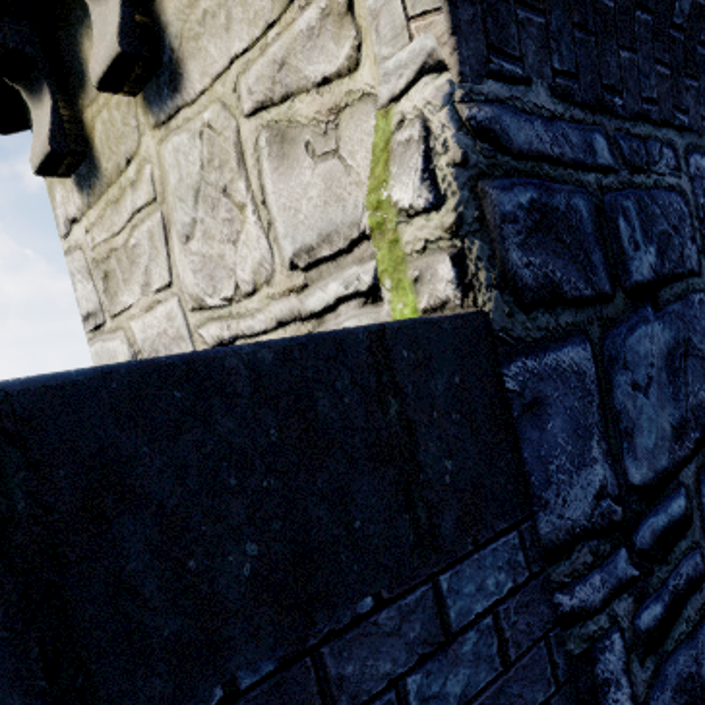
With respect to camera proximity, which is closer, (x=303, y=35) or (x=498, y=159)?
(x=498, y=159)

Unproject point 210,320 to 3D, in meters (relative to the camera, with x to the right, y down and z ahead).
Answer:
(-0.63, -0.14, 2.96)

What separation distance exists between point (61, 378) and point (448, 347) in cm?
83

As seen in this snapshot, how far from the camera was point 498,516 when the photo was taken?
148 cm

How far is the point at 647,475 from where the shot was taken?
193 cm

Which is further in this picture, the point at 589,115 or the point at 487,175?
the point at 589,115

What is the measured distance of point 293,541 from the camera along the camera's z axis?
112 centimetres

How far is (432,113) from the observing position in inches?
65.3

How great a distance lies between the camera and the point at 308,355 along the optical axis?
4.01 ft

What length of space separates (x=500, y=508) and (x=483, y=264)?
630mm

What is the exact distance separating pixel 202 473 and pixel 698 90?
295 centimetres

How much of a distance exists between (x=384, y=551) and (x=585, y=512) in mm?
730

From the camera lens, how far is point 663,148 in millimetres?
2480

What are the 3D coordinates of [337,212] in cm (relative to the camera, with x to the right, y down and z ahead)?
(-3, -47, 218)

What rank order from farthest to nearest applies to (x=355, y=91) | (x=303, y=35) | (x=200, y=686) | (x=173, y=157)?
(x=173, y=157) → (x=303, y=35) → (x=355, y=91) → (x=200, y=686)

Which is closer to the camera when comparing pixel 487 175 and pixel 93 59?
pixel 487 175

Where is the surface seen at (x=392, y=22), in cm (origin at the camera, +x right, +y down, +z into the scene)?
(12, -92, 180)

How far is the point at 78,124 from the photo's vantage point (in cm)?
367

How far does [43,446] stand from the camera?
0.92 meters

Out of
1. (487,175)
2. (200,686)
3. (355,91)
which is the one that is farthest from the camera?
(355,91)

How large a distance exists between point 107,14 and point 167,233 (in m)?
0.92

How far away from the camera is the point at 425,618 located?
128 cm

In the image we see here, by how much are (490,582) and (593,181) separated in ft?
4.48
